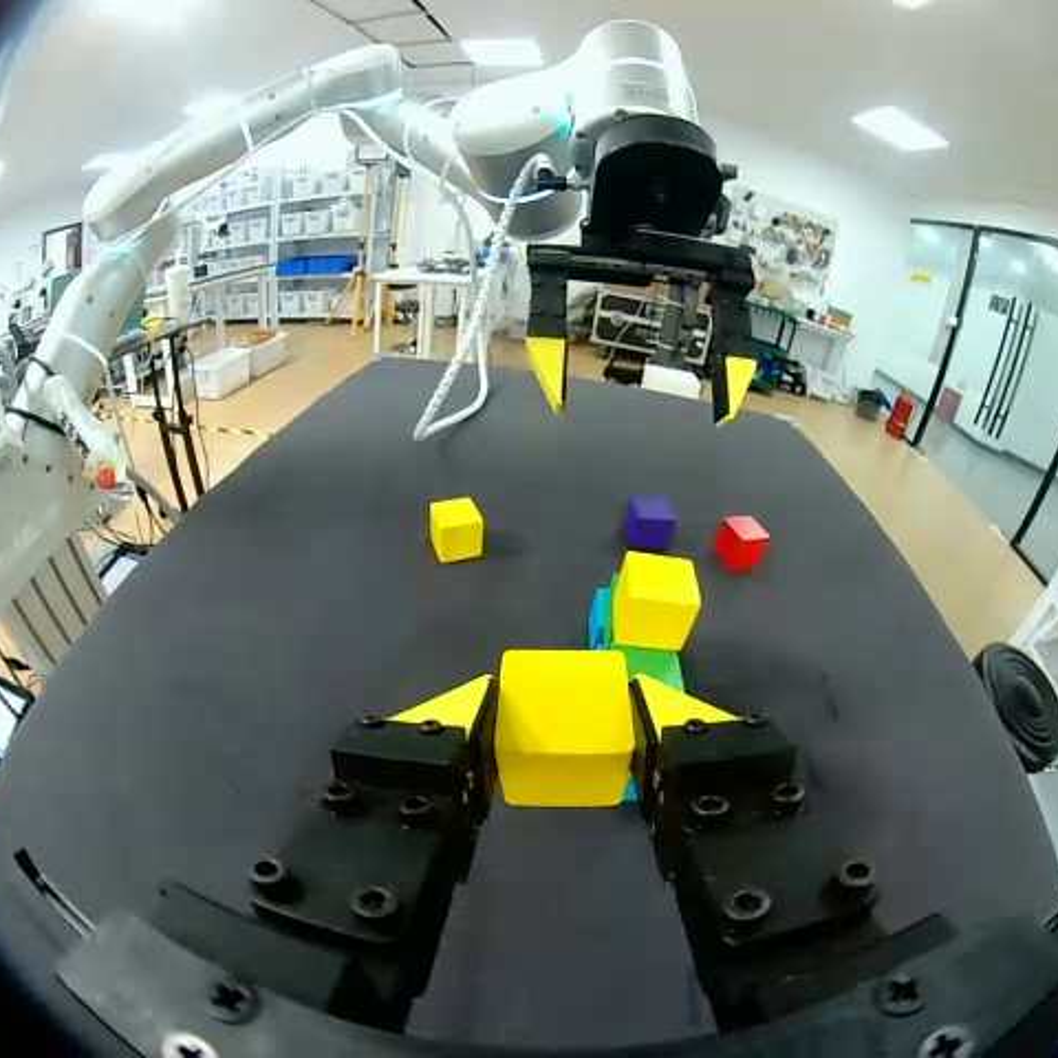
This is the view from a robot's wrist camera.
If the true camera distance of the red cube at pixel (739, 545) were mistakenly recorded as the distance of the yellow cube at pixel (657, 589), would the recorded value for the yellow cube at pixel (657, 589) be too low or too high?
Answer: too high
In a depth visualization where nearer surfaces are drawn brighter, which would appear darker, the yellow cube at pixel (657, 589) or the purple cube at pixel (646, 516)?
Answer: the purple cube
